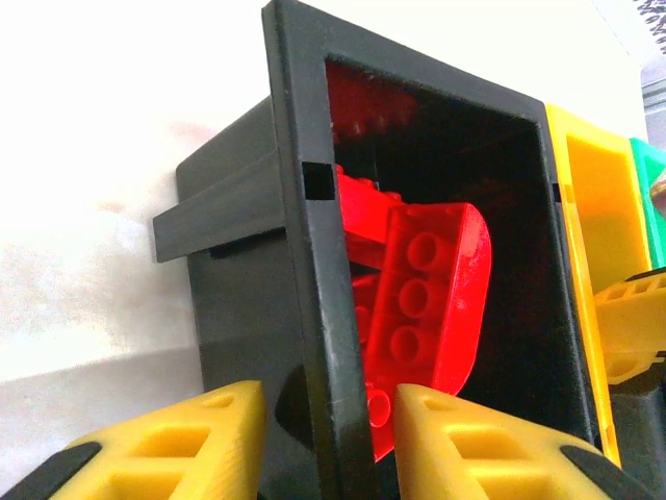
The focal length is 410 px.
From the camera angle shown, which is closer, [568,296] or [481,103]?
[481,103]

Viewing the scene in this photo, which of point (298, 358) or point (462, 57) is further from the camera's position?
point (462, 57)

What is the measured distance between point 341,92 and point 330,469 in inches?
3.12

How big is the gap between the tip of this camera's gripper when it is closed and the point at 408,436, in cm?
2.2

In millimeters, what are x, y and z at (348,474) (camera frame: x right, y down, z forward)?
(4, 38, 69)

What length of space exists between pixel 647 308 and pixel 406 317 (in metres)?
0.145

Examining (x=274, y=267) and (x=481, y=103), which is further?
(x=481, y=103)

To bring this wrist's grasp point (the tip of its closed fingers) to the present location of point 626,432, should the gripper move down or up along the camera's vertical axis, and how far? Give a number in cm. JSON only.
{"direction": "down", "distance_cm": 3.4}

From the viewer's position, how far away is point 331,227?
0.239ft

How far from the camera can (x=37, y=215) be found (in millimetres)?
111

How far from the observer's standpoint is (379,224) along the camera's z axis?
0.428 feet

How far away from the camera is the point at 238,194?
9.4cm

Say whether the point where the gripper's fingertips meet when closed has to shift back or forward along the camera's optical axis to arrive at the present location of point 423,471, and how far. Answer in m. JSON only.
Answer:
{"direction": "back", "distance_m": 0.026}

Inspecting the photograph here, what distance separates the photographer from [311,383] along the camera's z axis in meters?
0.071

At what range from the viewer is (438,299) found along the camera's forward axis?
122 millimetres

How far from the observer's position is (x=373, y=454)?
0.240 feet

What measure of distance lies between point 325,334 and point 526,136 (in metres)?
0.118

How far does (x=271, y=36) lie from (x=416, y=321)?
0.281 feet

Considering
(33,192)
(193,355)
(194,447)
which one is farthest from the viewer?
(193,355)

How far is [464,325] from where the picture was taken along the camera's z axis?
12.5 cm

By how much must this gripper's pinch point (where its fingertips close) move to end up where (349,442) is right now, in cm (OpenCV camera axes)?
(0.3, -0.2, -2.4)

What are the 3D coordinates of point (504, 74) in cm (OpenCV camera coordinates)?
(13.9, -13.9, 31.7)

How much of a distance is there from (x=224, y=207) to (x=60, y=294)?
0.182 feet

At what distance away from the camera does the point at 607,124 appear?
488mm

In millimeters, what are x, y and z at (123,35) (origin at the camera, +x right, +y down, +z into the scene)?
(-66, -71, 132)

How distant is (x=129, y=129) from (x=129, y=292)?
0.170 ft

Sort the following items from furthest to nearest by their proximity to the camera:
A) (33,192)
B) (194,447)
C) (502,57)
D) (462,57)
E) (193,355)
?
(502,57) → (462,57) → (193,355) → (33,192) → (194,447)
